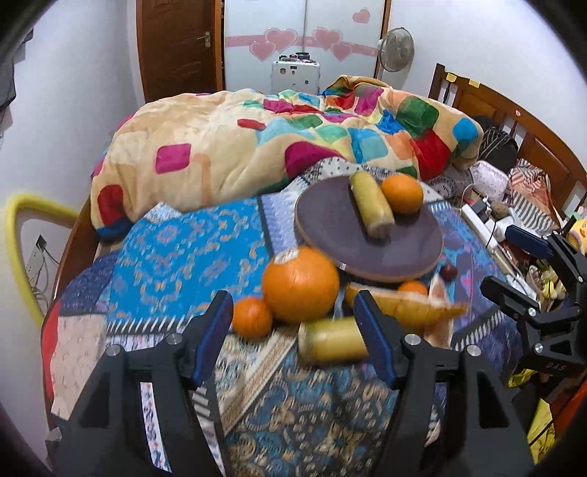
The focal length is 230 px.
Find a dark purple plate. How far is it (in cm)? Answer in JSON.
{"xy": [329, 222], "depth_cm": 27.7}
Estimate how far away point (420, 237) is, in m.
0.264
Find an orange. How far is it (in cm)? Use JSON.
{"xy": [300, 284], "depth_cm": 17.1}
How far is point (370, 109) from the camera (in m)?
0.761
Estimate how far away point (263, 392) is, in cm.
15.0
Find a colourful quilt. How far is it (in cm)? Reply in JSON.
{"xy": [190, 153], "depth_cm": 45.9}
